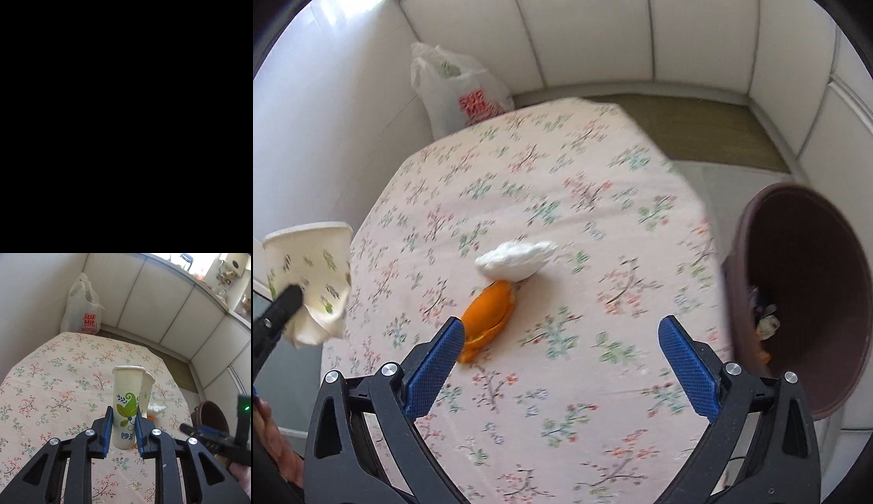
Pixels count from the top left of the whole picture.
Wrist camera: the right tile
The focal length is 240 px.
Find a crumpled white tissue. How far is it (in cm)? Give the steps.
Position in the image: (516, 259)
Edge pixels: (474, 262), (549, 261)
Span in pixels = sqrt((549 - 474)**2 + (262 - 261)**2) = 75 px
Actual span ~ 6.6 cm
Distance from the camera = focal length * actual span / span in pixels = 240 * 6.6 / 75 = 21.1 cm
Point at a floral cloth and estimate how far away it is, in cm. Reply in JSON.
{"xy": [563, 186], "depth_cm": 26.7}
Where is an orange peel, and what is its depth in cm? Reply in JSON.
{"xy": [489, 314], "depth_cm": 19.7}
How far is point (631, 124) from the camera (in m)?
0.30
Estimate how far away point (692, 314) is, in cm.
17.7
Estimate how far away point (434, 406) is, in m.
0.18
